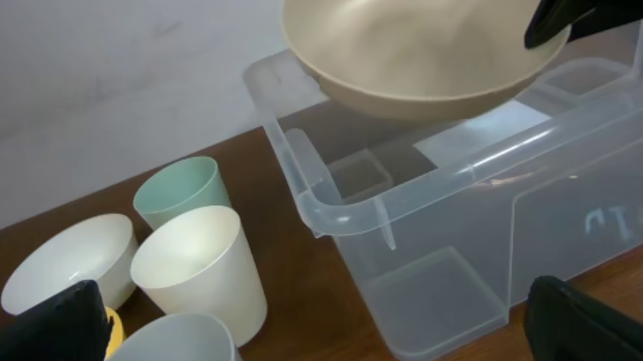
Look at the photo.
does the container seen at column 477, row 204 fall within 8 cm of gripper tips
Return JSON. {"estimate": false}
